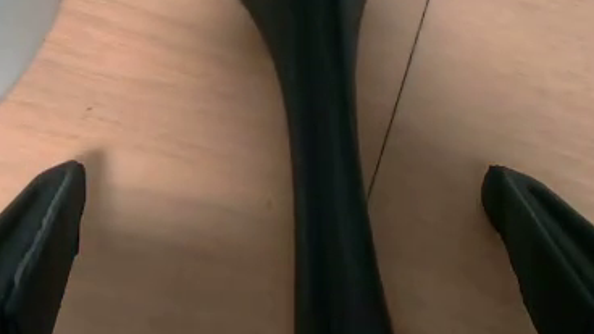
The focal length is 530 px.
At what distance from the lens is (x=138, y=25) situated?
0.160m

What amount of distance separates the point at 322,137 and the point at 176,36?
57 mm

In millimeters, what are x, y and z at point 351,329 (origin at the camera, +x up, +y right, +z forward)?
(-38, 12, 122)

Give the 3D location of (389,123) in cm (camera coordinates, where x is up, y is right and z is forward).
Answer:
(1.2, 2.6, 15.3)

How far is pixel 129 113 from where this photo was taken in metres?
0.149

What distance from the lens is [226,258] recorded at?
136mm

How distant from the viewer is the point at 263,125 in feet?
0.493

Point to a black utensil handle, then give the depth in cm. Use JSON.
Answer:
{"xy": [325, 179], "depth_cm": 13.5}

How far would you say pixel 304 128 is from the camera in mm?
141

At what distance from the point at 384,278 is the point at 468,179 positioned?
36 millimetres

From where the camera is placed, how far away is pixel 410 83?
0.158 meters

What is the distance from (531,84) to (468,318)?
7.1 centimetres

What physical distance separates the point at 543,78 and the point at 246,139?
88 millimetres

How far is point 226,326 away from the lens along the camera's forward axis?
130 mm

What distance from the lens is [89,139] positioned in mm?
146
